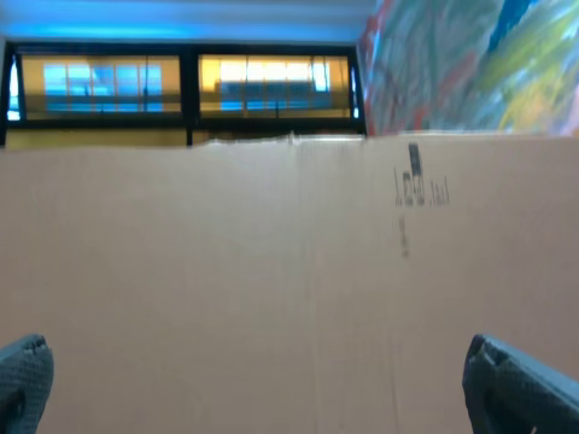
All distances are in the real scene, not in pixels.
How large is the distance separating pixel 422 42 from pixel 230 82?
4.568 ft

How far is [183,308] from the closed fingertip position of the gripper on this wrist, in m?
0.624

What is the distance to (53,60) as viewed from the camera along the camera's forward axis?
2.794 metres

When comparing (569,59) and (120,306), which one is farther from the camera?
(569,59)

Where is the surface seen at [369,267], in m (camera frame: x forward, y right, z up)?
(0.744, 0.146, -0.093)

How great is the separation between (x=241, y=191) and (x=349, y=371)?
0.378m

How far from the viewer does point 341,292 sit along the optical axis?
28.59 inches

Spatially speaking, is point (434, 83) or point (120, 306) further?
point (434, 83)

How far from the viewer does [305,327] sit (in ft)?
2.307

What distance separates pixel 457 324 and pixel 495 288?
0.104 m

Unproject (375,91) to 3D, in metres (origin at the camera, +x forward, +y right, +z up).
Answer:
(2.815, 0.596, 0.884)

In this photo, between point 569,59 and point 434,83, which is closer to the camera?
point 569,59

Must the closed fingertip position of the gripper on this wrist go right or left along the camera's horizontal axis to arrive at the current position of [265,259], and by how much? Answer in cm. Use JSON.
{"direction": "left", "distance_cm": 3.5}

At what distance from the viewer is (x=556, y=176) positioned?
849 mm

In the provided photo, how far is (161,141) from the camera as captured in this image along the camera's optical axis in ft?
9.350

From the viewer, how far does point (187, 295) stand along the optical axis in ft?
2.247

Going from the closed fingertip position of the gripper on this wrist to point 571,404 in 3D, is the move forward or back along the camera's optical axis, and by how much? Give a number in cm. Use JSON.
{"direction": "back", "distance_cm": 2.6}

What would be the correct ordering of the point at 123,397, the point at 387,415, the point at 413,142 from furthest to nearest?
1. the point at 413,142
2. the point at 387,415
3. the point at 123,397

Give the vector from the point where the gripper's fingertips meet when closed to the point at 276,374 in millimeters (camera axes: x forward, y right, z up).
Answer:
(584, -13, -239)

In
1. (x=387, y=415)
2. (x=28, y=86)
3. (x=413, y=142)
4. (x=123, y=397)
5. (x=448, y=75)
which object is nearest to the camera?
(x=123, y=397)

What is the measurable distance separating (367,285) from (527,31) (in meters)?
1.462

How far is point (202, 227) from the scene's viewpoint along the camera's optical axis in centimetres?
71.5

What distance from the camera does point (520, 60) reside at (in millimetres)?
1647

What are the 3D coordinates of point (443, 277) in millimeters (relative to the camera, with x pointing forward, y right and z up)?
(763, 286, -115)

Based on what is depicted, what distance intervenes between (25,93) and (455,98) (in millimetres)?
2885

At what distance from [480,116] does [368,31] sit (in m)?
1.463

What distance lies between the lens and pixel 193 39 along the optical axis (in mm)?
2975
